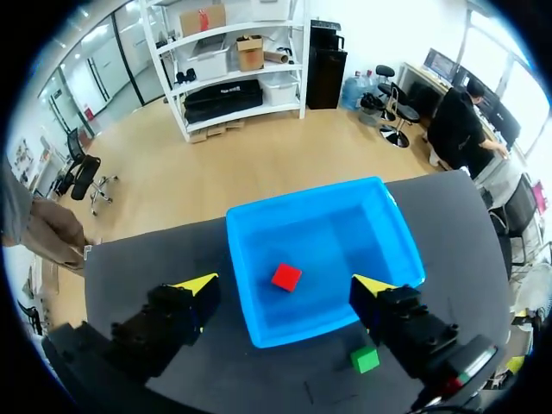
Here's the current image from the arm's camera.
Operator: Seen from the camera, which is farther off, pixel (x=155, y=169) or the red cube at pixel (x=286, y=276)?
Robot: Pixel (x=155, y=169).
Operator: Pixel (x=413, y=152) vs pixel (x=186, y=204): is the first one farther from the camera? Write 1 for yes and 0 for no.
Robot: 1
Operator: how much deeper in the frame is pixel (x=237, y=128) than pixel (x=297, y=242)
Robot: Approximately 124 centimetres.
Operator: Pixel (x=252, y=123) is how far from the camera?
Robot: Approximately 153 centimetres.
